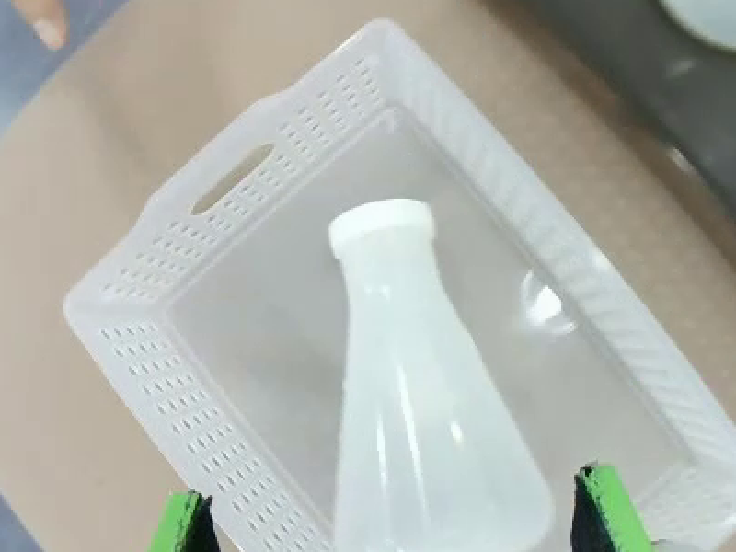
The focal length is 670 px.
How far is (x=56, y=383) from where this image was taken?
390 mm

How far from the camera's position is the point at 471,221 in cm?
36.0

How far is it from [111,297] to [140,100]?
136mm

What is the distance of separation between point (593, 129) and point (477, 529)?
0.225m

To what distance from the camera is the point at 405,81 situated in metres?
0.325

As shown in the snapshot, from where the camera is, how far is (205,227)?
0.342m

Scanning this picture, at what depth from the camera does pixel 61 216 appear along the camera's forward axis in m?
0.395

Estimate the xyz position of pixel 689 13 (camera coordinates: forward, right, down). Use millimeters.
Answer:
(335, 185, -153)

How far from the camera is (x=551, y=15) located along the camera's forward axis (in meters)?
0.359

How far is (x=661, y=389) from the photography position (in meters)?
0.307

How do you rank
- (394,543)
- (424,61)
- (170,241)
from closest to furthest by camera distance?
(394,543) → (424,61) → (170,241)

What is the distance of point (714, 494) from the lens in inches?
11.37

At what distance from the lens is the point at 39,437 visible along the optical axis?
390 mm

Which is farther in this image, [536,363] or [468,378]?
[536,363]

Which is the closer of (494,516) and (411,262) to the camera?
(494,516)

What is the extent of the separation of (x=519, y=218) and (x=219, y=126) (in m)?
0.183

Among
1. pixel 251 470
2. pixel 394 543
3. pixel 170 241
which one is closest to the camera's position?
pixel 394 543

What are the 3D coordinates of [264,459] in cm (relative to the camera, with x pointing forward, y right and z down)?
(36.7, -5.9, 10.4)

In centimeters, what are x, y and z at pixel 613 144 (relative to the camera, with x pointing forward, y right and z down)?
(35.3, 13.8, -7.5)

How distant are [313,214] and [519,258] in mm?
116

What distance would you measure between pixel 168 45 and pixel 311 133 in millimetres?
132

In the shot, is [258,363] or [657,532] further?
[258,363]

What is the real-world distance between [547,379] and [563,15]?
209 millimetres
